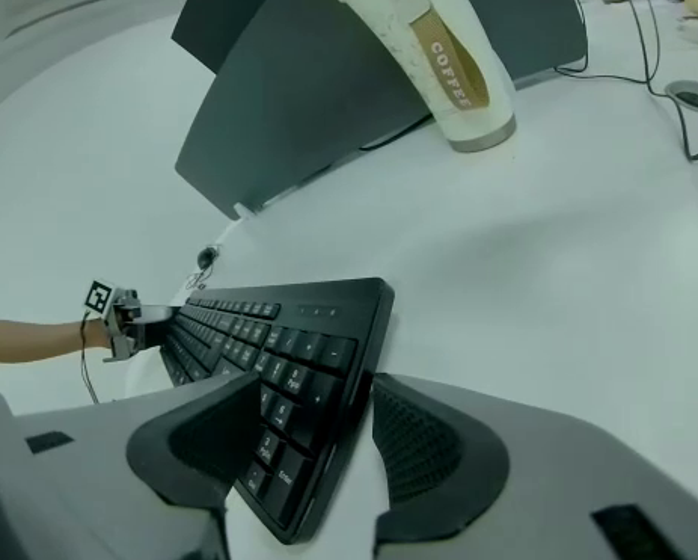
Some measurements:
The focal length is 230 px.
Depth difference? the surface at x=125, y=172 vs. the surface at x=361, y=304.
61.7 cm.

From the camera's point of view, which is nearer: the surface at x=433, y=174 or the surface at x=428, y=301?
The surface at x=428, y=301.

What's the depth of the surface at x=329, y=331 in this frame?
12.3 cm.

